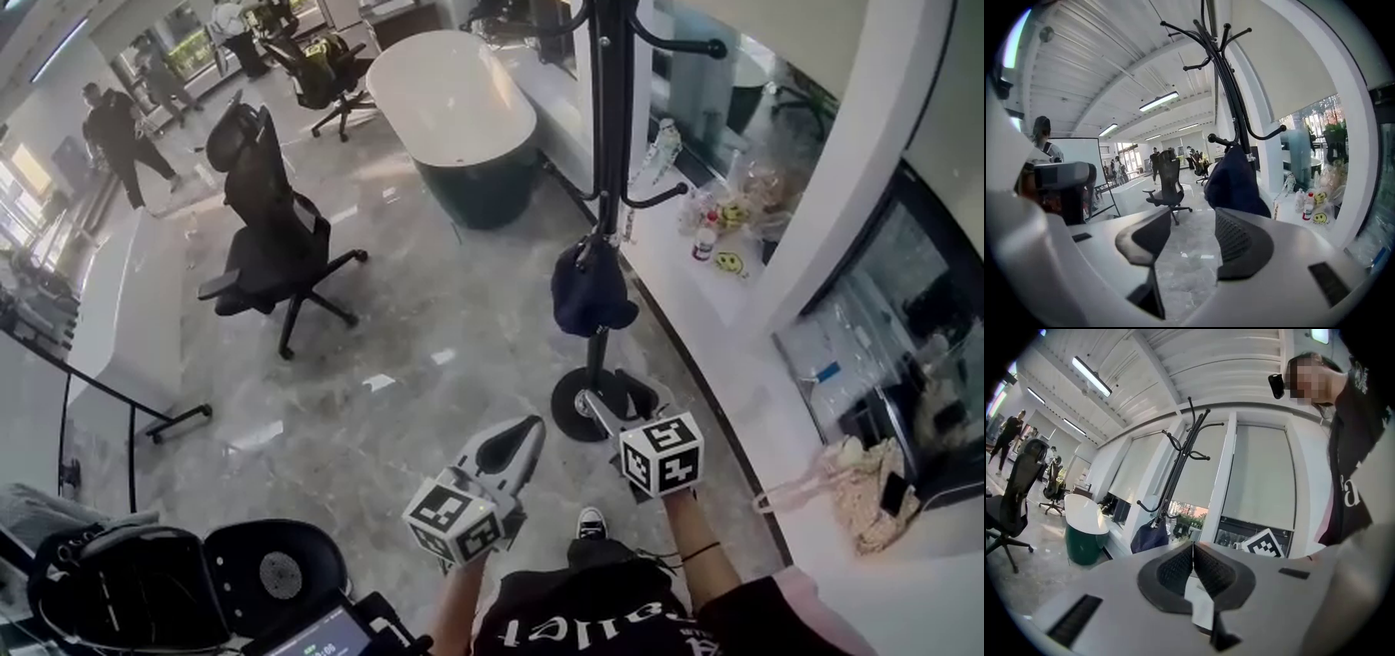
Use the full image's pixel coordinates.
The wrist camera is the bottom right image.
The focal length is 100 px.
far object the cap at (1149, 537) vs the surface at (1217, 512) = the surface at (1217, 512)
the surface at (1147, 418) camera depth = 184.5 cm
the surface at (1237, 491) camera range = 97.8 cm
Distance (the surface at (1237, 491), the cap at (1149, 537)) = 95.1 cm
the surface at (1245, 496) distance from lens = 93.3 cm
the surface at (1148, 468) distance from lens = 131.3 cm
